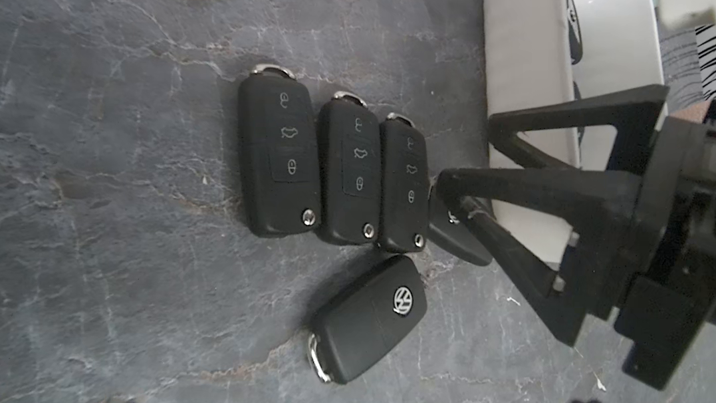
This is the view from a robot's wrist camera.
The span of the black car key at pixel x=275, y=107 from edge to edge is 33mm.
The estimated length of the black car key at pixel x=275, y=107 is 69mm.
The black car key at pixel x=275, y=107 is at a depth of 186mm.
